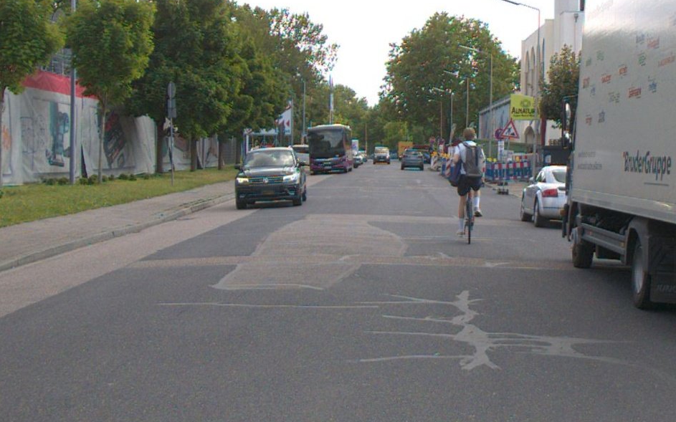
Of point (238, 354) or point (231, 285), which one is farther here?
point (231, 285)

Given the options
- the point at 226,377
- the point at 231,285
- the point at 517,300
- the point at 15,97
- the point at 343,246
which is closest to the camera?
the point at 226,377

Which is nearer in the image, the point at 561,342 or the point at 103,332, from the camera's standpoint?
the point at 561,342

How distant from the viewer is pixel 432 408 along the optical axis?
6925 millimetres

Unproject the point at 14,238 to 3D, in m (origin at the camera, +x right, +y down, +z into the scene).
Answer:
(-5.74, 0.47, 21.09)

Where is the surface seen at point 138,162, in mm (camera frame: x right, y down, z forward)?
(-9584, -2244, 56473)

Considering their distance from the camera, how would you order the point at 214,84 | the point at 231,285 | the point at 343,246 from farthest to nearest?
1. the point at 214,84
2. the point at 343,246
3. the point at 231,285

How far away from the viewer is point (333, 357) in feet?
28.0

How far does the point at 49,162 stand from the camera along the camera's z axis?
43530mm

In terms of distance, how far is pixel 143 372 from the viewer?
8094mm

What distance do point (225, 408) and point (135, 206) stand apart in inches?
1000

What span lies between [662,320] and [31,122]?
34.5 metres

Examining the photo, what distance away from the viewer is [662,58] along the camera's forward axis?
10631 millimetres

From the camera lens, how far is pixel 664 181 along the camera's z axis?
34.4ft

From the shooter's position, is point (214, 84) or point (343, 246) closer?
point (343, 246)

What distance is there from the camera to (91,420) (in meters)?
6.70

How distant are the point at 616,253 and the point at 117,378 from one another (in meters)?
8.37

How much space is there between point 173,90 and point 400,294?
3276 centimetres

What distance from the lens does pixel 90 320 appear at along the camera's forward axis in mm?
10758

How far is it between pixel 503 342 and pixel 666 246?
2.82 meters

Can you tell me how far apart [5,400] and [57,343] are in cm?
222

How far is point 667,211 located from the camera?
10181 mm

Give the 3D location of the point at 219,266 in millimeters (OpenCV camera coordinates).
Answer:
(-1549, 687, 15348)
